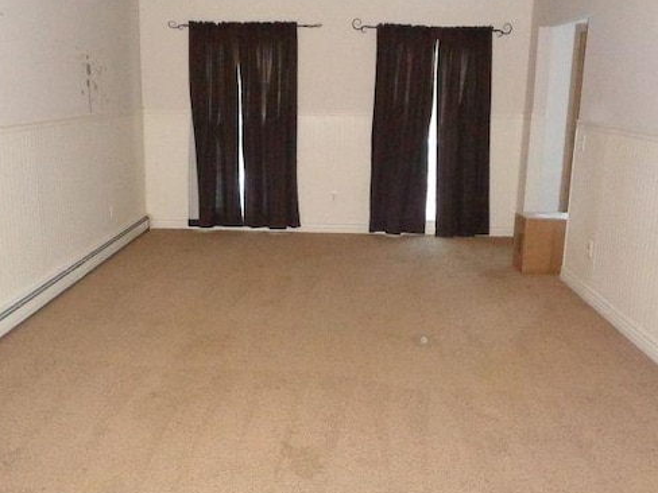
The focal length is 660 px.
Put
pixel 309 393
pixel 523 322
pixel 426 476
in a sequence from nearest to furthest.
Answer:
pixel 426 476, pixel 309 393, pixel 523 322

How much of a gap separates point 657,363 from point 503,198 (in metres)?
2.85

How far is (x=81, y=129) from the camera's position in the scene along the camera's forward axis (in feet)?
14.9

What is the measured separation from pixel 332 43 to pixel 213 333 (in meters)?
3.16

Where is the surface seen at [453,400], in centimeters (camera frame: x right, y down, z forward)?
(55, 68, 300)

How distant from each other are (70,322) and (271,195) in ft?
8.45

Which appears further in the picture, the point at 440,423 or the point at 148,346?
the point at 148,346

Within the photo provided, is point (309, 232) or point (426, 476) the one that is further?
point (309, 232)

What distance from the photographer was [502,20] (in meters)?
5.70

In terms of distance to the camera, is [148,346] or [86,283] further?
[86,283]

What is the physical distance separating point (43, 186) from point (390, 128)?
9.88 ft

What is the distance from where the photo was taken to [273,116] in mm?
5798

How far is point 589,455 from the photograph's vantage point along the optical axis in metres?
2.59

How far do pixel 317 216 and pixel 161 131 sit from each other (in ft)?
5.38

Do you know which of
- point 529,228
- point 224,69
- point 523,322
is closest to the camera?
point 523,322

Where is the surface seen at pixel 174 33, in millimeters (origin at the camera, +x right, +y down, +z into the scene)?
(-1369, -1896, 5756)

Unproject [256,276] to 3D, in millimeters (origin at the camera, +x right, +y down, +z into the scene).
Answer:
(-517, 216, 4731)

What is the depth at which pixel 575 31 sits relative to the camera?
5.59 m

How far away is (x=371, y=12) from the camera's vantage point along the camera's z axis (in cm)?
570

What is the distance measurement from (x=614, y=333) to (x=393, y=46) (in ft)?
9.99

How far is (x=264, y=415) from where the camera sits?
2.80 m

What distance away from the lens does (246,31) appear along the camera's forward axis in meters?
5.64

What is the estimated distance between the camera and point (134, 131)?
572 centimetres
